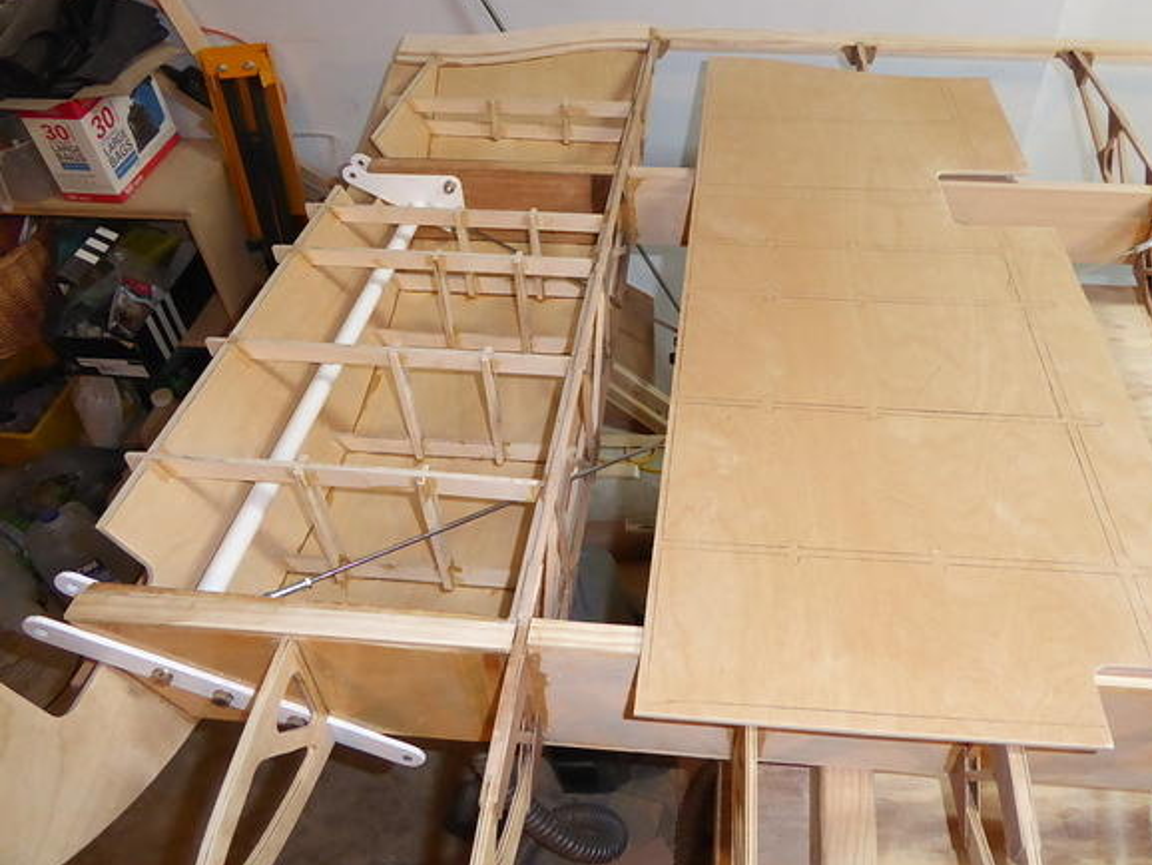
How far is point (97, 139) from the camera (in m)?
1.827
